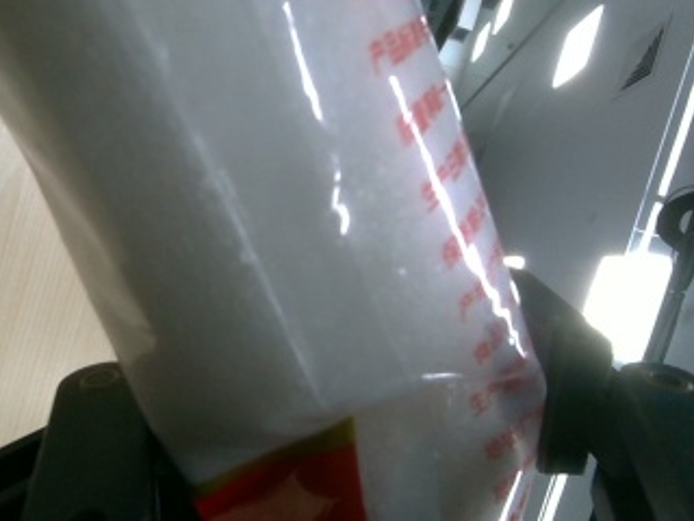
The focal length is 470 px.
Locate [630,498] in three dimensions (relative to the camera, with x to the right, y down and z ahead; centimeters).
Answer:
(3.7, 3.1, 6.5)

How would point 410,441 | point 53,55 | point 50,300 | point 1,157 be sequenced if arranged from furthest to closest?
point 50,300 → point 1,157 → point 410,441 → point 53,55

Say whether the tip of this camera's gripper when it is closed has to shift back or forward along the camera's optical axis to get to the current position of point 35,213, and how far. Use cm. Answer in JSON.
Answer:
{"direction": "forward", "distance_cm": 14.0}

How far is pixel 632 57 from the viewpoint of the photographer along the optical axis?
273.3 centimetres

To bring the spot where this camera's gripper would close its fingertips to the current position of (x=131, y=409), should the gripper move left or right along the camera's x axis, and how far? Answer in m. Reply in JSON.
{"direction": "left", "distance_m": 0.029}

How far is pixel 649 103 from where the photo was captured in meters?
2.578

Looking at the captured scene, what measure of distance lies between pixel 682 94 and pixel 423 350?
9.907 ft

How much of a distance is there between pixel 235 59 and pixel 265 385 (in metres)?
0.039

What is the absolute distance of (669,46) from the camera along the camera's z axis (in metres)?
2.571

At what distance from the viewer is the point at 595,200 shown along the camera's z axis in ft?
8.898

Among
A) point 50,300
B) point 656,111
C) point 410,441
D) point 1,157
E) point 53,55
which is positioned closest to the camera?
point 53,55

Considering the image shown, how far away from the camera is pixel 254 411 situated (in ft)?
0.201

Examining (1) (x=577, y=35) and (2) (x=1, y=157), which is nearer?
(2) (x=1, y=157)

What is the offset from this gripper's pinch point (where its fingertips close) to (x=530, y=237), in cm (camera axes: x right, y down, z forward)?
(112.9, -14.8, 291.2)

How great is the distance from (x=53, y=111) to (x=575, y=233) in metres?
3.031

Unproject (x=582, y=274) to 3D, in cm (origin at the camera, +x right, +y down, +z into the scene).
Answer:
(127.6, 7.7, 268.0)

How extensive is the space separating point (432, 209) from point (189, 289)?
3.2 cm

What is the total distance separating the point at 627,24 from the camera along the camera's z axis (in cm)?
280.1

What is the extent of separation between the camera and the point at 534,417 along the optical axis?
0.238 ft

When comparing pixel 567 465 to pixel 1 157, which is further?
pixel 1 157

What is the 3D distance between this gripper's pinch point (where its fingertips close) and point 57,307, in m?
0.266

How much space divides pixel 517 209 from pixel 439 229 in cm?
329.2

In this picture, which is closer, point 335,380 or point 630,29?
point 335,380

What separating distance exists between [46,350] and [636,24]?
3350mm

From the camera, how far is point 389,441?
0.065 metres

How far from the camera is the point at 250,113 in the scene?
51 millimetres

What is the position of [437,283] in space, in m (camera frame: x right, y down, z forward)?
(0.012, 0.003, 0.064)
